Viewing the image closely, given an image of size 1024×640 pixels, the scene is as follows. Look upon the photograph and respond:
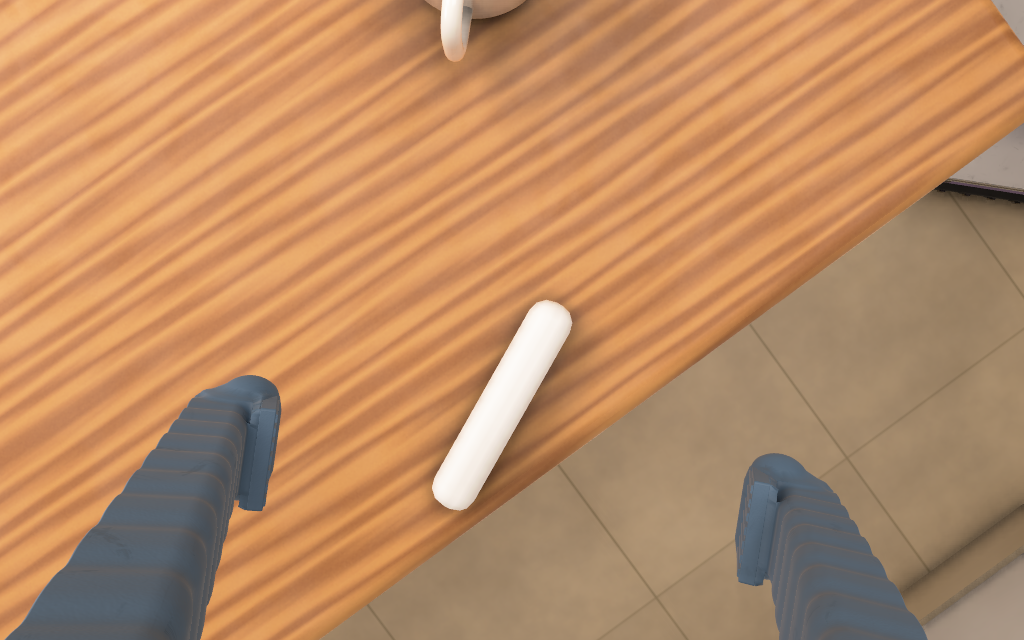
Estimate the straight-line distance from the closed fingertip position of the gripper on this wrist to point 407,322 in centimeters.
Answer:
16.5

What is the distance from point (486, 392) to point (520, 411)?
23 mm

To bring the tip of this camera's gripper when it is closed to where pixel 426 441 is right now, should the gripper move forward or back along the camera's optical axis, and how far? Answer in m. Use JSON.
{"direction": "forward", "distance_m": 0.141}

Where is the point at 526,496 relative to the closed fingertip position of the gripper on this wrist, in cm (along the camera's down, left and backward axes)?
(23.5, -2.6, -89.2)

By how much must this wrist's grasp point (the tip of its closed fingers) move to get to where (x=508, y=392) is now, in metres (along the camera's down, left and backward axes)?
(-0.021, 0.001, -0.115)

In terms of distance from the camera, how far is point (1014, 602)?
1.045 m

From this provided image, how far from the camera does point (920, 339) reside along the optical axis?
1.188m

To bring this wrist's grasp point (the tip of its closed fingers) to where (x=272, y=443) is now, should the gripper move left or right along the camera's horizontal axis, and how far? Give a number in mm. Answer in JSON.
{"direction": "left", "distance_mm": 86}

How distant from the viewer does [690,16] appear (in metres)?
0.433

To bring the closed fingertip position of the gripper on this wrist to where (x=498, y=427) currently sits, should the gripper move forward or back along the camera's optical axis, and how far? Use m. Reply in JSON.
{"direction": "forward", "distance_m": 0.116}

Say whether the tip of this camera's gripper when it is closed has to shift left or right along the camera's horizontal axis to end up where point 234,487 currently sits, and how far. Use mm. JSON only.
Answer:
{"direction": "left", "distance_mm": 87}

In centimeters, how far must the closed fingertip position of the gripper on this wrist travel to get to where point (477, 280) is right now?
16.6

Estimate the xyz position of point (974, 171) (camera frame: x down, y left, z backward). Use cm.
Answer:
(-22.2, -69.1, -105.2)

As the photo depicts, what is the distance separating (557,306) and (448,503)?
0.133m

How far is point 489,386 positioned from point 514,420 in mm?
25

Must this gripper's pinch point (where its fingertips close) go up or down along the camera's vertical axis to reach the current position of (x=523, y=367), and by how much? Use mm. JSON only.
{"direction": "up", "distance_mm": 35}

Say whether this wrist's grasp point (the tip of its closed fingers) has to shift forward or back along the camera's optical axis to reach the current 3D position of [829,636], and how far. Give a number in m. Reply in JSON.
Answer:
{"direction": "back", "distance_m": 0.159}

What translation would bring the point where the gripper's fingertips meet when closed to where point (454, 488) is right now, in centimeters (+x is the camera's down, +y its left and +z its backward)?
(3.6, 3.2, -11.7)

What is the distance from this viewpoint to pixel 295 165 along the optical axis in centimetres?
43.3

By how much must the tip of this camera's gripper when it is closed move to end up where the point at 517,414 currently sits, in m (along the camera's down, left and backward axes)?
(-0.007, -0.005, -0.119)
